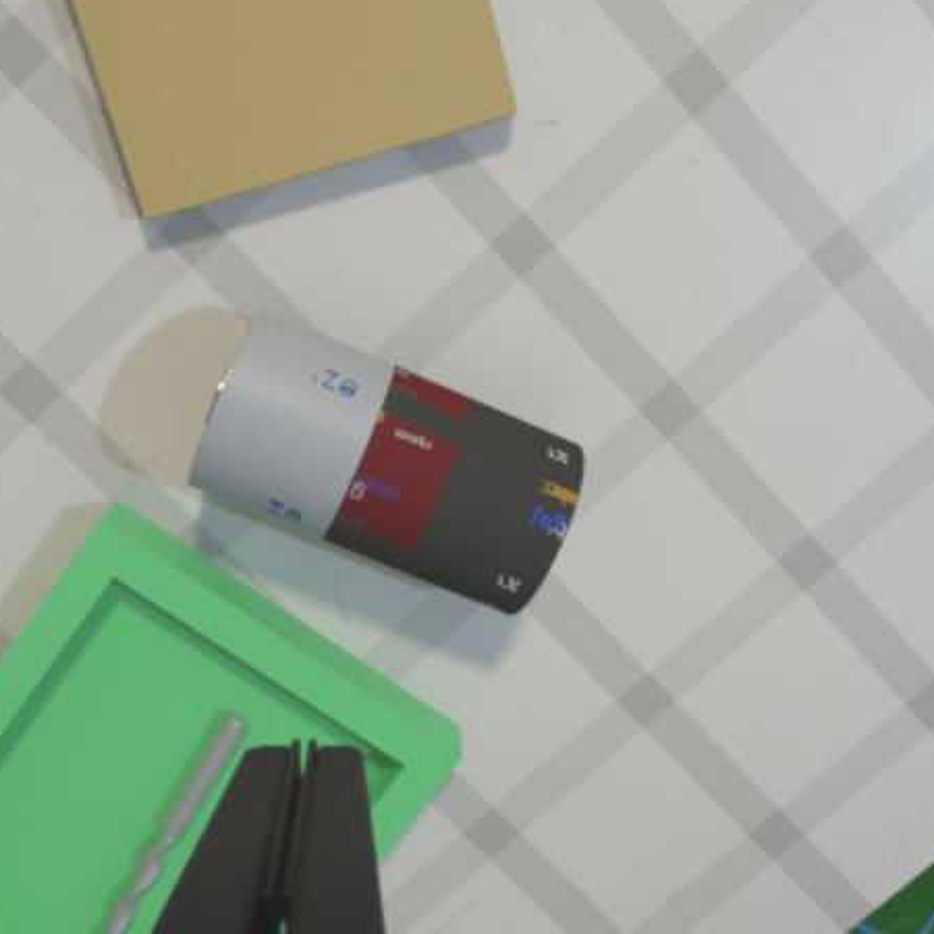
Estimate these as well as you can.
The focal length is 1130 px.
The lateral shift required before the jaws line up with the tray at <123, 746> is 5 cm to the left.
To line up with the point at <289, 459>, the gripper must shift left.
To line the gripper up with the drill bit, it needs to move 4 cm to the left.
Judging by the wrist camera, the tool tip reaches alignment with the tile by moving up.
The approach depth from the fingertips to the battery is about 9 cm.
